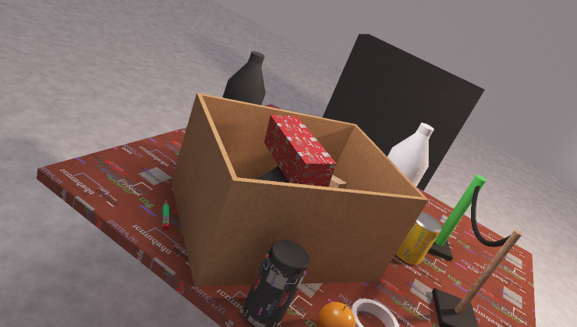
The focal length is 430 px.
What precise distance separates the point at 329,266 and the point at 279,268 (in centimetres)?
20.9

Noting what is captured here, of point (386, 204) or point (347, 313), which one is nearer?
point (347, 313)

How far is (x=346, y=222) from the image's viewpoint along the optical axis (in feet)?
2.51

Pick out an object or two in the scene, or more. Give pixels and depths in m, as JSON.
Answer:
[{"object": "box", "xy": [298, 152], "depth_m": 0.777}, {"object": "marker", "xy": [165, 216], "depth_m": 0.825}, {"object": "jar", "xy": [276, 284], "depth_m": 0.646}, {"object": "can", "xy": [419, 239], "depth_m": 0.973}]

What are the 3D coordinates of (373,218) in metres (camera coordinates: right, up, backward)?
(0.156, -0.101, -0.785)

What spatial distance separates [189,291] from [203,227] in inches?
4.35

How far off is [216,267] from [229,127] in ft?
1.05

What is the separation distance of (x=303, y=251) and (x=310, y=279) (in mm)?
172

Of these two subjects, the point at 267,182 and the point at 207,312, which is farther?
the point at 207,312

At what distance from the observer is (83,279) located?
1410mm

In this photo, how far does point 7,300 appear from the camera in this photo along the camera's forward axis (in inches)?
49.58

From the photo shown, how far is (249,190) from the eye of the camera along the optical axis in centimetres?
64.6

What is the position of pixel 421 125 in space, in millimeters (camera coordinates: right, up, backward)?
(283, 81, -902)

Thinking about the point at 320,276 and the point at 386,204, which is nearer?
the point at 386,204

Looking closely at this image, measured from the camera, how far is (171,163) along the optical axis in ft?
3.32

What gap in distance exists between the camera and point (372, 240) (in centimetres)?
82.3

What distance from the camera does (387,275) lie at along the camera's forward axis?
941mm

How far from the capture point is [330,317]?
704 mm
